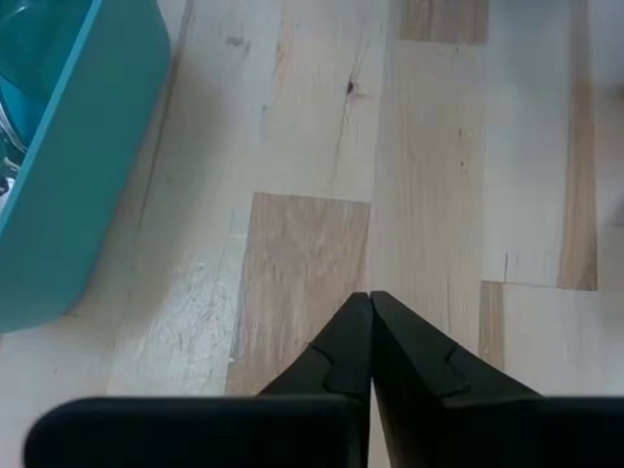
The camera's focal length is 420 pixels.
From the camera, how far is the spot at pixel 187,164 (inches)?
6.8
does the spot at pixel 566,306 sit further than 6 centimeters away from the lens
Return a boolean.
True
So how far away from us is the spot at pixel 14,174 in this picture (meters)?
0.157
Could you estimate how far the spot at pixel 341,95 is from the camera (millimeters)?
176
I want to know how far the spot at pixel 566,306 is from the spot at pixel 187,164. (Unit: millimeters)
156
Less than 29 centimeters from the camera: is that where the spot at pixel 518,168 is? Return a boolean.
True
